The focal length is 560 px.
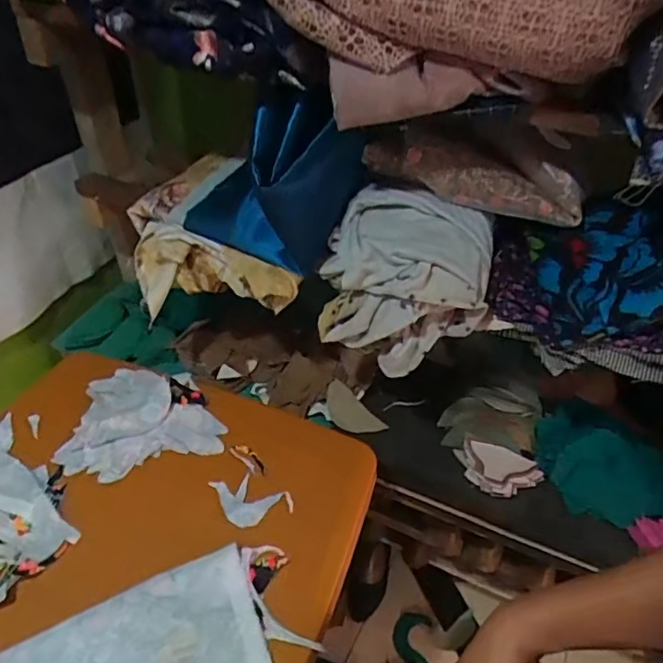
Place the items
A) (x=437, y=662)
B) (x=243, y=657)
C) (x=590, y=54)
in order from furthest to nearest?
(x=437, y=662) > (x=243, y=657) > (x=590, y=54)

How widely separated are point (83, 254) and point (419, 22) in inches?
31.35

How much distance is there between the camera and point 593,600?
37.3 cm

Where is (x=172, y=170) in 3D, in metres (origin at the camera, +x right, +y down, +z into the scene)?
(-0.292, -0.297, 1.034)

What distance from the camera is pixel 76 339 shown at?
3.242 feet

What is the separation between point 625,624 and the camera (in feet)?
1.185

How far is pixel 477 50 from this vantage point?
487 millimetres

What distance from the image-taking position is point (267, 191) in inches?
22.15

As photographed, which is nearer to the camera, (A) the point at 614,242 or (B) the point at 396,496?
(A) the point at 614,242

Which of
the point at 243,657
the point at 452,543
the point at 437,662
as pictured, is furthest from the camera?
the point at 437,662

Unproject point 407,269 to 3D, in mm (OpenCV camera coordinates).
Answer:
(82, -68, 608)

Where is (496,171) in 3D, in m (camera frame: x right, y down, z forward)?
(0.179, -0.174, 0.611)

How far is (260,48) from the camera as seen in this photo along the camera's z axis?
571mm

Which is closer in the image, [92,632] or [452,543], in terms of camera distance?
[92,632]

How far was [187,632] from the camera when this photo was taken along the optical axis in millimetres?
509

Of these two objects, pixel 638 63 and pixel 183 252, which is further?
pixel 183 252

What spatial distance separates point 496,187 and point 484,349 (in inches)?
14.22

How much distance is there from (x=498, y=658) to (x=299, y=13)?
543 mm

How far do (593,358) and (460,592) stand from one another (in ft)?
2.700

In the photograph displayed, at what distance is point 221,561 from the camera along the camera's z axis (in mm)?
555

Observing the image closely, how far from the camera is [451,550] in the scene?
933 millimetres

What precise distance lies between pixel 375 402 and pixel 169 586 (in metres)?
0.419

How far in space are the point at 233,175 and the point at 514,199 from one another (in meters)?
0.360
